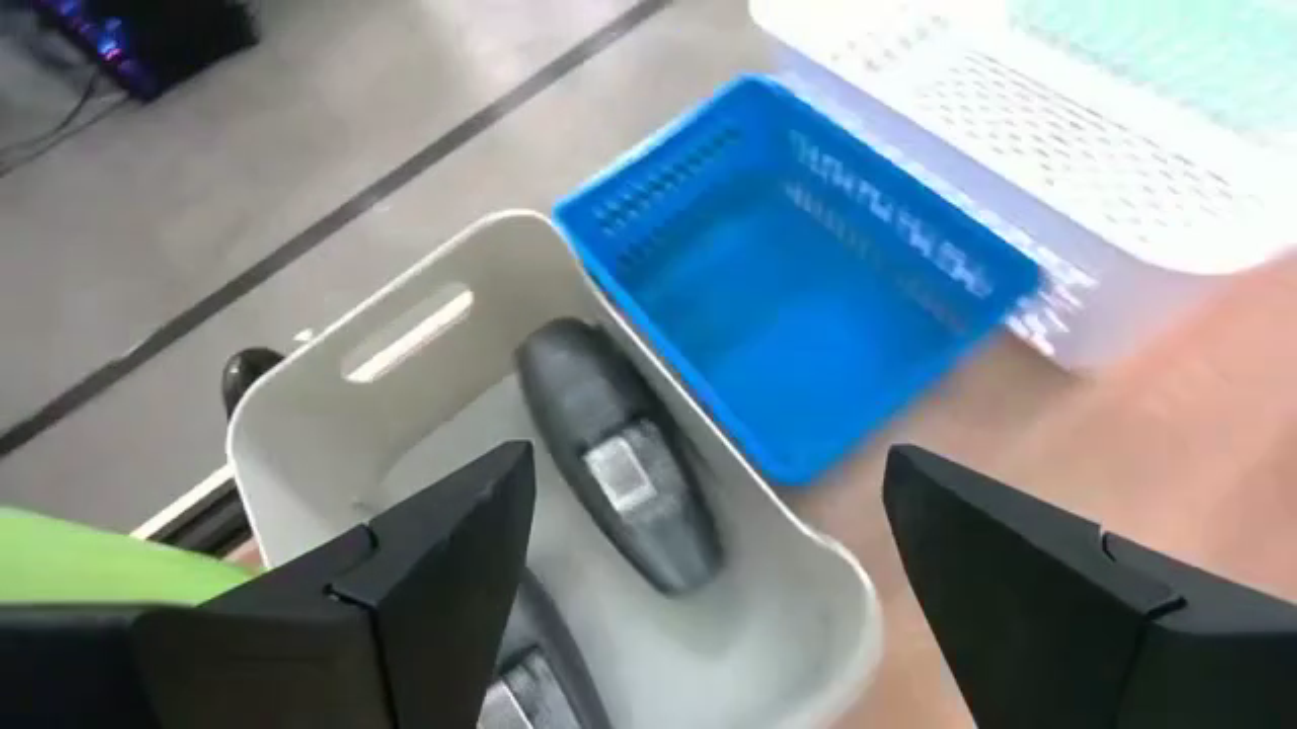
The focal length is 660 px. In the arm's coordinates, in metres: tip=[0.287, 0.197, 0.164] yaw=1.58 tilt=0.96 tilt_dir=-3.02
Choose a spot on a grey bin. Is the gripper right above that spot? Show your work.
Grey bin: at (386, 355)
Spot straight below the gripper: (754, 659)
Gap right in the image ≈ -0.138 m
Gap up in the image ≈ 0.111 m
Image right, in the arm's axes = (cos(yaw), sin(yaw)) = (cos(1.58), sin(1.58)) = (-0.009, 1.000)
Image up, in the arm's axes = (-sin(yaw), cos(yaw)) = (-1.000, -0.009)
Move = gap right * image right + gap up * image up = -0.138 * (-0.009, 1.000) + 0.111 * (-1.000, -0.009) = (-0.110, -0.139) m
New position = tip + move = (0.287, 0.197) + (-0.110, -0.139) = (0.177, 0.058) m
Length of the move = sqrt((-0.110)^2 + (-0.139)^2) = 0.177 m
Lined up (within 0.02 m)? 0.177 >= 0.02, so no
